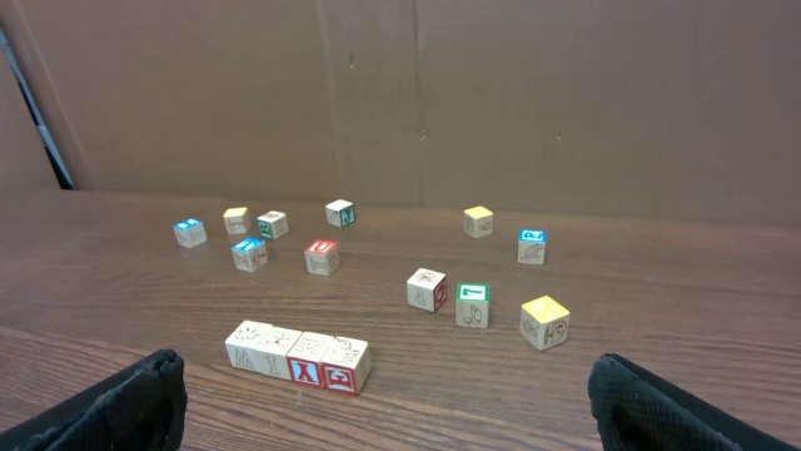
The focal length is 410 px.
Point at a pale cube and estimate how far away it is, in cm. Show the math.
Pixel: (543, 313)
Endpoints: (544, 297), (544, 350)
Size in pixels = 350 − 297 = 53 px
Physical size ≈ 4.5 cm
Distance = focal length × physical size / size in pixels = 410 × 4.5 / 53 = 34.8 cm
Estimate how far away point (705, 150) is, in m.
0.505
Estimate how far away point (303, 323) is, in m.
0.407
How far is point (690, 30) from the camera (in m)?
0.458
